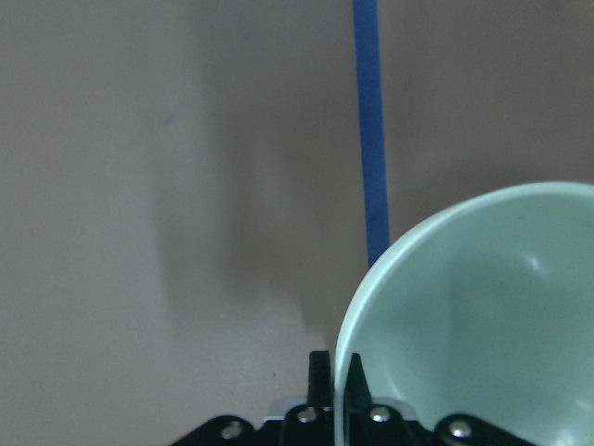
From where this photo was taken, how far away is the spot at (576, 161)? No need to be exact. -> 19 centimetres
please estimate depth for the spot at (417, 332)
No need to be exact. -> 18 centimetres
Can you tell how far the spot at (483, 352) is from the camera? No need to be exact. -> 19 centimetres
